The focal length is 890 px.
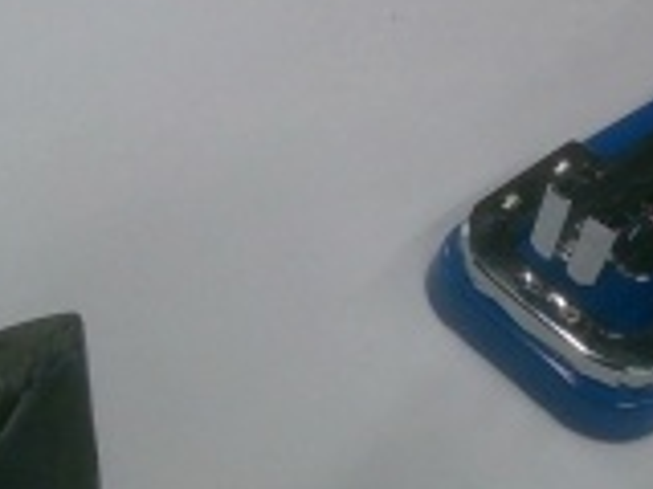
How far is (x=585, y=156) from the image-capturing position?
0.20 metres

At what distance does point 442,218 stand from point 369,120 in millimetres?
37

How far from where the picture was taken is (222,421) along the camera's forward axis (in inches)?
6.61

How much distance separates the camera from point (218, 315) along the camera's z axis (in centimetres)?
18.5

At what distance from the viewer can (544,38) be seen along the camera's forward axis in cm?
25.5

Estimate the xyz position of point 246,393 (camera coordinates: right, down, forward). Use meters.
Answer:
(-0.015, 0.029, 0.172)

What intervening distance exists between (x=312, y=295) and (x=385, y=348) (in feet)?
0.07

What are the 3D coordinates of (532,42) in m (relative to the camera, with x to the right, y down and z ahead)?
(0.059, -0.057, 0.253)

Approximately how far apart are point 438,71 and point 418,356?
0.09 meters

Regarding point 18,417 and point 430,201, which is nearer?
point 18,417

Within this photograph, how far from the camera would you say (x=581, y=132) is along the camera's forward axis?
0.23 meters

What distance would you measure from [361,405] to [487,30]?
0.13m

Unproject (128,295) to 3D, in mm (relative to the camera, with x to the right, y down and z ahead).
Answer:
(-41, 11, 187)

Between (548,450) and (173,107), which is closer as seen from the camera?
(548,450)

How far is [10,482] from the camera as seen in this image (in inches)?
3.01

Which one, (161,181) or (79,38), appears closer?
(161,181)

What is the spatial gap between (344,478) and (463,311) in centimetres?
4.2

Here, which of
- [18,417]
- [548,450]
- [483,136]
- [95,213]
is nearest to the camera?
[18,417]

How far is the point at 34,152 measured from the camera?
214 millimetres

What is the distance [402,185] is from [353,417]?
0.07m

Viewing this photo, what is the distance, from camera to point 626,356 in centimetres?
16.3

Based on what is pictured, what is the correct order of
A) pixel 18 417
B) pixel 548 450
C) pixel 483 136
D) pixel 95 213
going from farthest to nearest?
pixel 483 136 → pixel 95 213 → pixel 548 450 → pixel 18 417

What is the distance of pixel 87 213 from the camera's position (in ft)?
0.66
